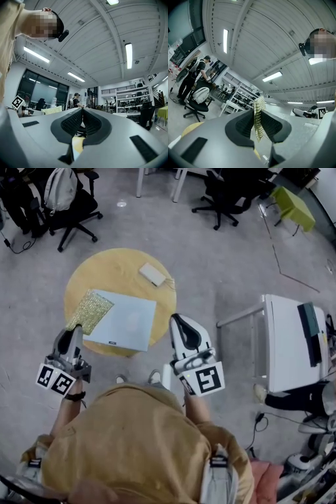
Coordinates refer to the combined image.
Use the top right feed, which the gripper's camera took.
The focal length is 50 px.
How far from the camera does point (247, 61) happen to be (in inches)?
102.06

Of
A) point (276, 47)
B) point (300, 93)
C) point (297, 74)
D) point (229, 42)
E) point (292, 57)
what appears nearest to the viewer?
point (292, 57)

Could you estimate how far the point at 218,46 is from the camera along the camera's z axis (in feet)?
8.10

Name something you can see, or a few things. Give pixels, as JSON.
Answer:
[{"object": "cloth", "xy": [259, 122]}]

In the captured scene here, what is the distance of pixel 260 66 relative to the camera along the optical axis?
2.41 m

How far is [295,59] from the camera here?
3.992ft

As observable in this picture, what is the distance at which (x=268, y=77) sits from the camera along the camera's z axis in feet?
7.51

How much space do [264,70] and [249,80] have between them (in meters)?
1.71

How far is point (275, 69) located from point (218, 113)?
11.051ft

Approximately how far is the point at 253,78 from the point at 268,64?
6.210 feet

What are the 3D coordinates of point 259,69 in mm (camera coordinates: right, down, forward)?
(432, -787, 2650)

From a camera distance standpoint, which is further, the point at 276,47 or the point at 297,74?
the point at 297,74

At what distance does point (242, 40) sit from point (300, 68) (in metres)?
2.56

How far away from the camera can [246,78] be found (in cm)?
394.3

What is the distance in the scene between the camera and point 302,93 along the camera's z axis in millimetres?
2284

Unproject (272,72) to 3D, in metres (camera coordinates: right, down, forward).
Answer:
(1.031, -0.590, 2.316)

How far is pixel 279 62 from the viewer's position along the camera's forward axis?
62.83 inches

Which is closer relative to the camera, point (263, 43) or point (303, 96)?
point (263, 43)
